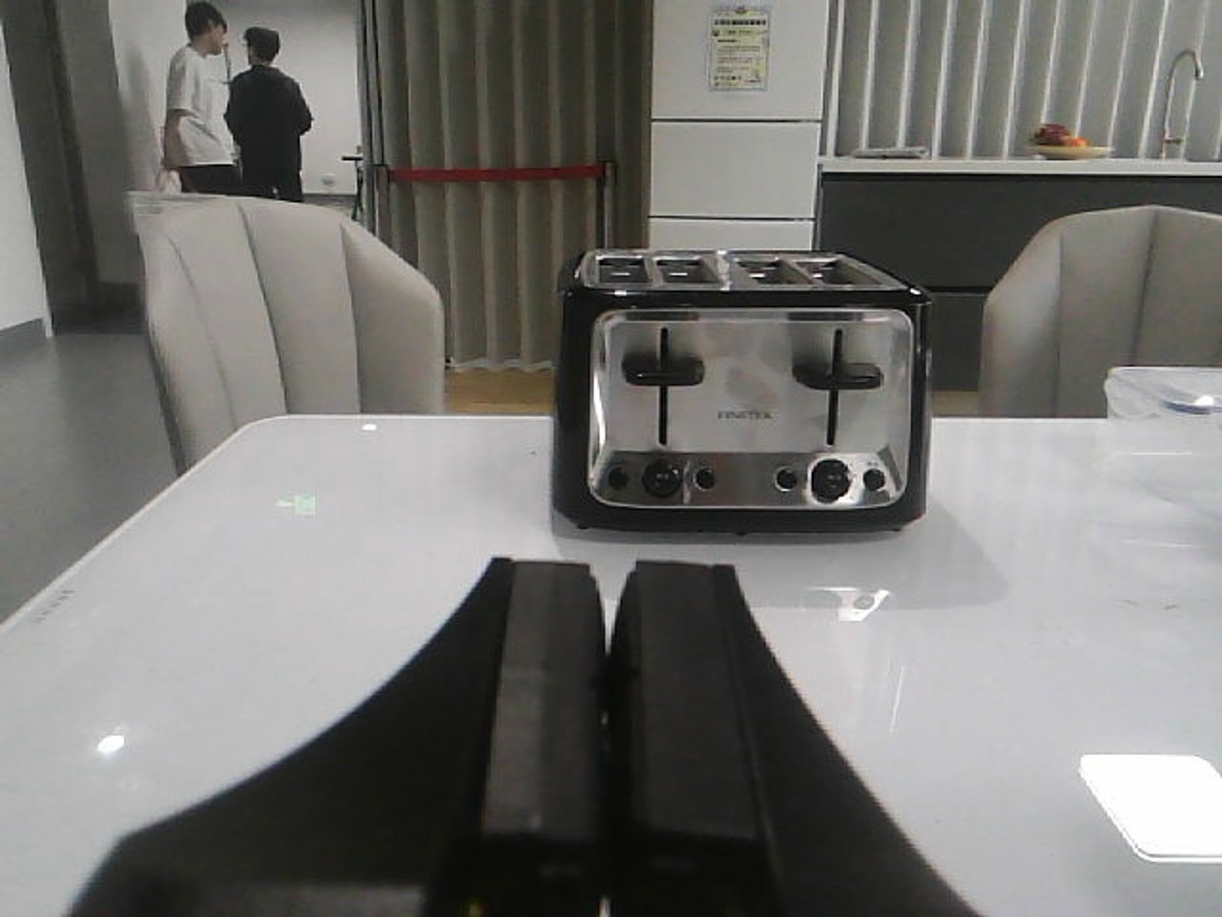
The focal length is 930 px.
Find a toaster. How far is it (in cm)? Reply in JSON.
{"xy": [745, 390], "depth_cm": 62.9}
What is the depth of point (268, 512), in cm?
70.0
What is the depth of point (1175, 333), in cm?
158.3
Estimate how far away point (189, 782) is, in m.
0.411
